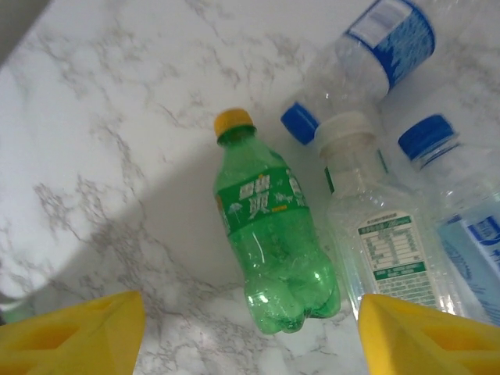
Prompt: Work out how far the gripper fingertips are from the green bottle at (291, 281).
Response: approx. 0.098 m

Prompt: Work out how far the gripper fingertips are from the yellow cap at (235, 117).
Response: approx. 0.166 m

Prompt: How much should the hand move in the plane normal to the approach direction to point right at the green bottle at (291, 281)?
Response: 0.024 m to the right, 0.056 m down

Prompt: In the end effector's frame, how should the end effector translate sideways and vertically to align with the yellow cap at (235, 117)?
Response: 0.013 m to the left, 0.025 m up

